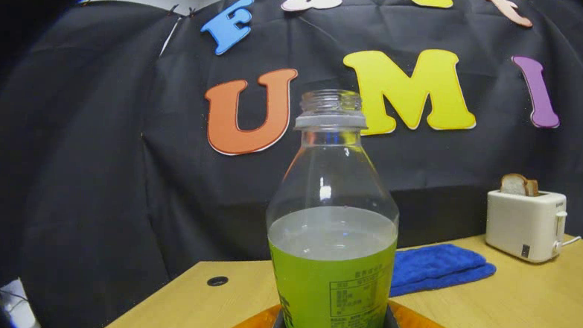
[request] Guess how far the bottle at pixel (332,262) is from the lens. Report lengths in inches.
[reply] 3.2 in
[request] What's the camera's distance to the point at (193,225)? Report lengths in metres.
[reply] 0.668 m
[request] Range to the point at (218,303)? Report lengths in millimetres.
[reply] 357 mm
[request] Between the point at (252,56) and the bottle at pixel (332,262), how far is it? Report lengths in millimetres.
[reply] 801 mm
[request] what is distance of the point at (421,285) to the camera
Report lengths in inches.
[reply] 11.5 in
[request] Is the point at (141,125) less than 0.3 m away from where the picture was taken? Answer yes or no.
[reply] no
